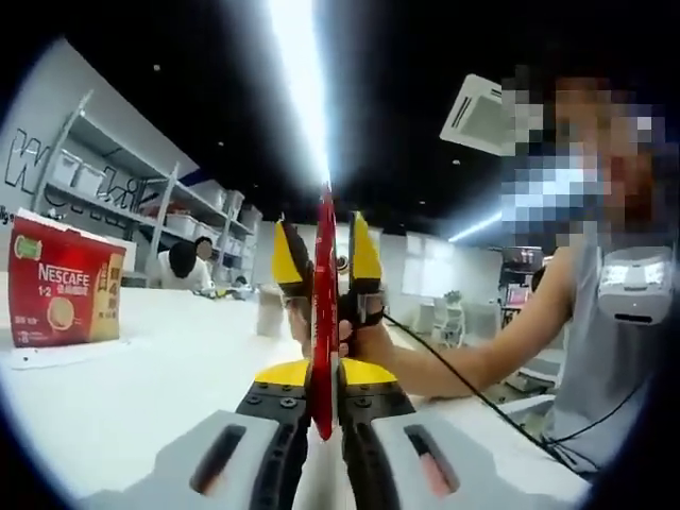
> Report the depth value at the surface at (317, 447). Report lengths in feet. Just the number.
0.5
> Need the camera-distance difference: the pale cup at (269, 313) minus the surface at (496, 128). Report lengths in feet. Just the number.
-2.8
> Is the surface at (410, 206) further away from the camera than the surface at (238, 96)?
Yes.
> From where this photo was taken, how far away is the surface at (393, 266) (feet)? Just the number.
15.7
